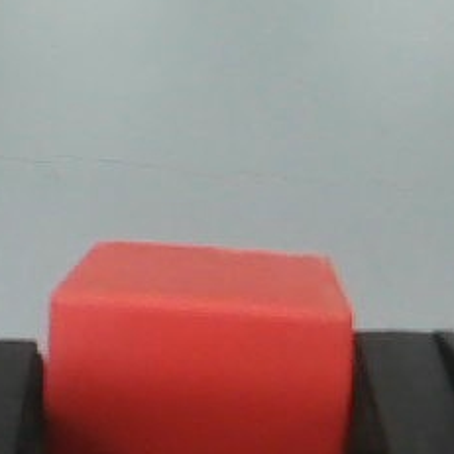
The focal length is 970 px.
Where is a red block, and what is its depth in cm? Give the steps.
Location: (193, 447)
Edges: (46, 411), (346, 434)
Apparent size = sqrt((346 - 46)**2 + (434 - 411)**2) = 301 px
True size ~ 3.6 cm
Distance from the camera = focal length * true size / apparent size = 970 * 3.6 / 301 = 11.6 cm
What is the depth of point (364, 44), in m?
1.584
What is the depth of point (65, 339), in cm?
11.3
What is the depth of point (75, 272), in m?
0.137
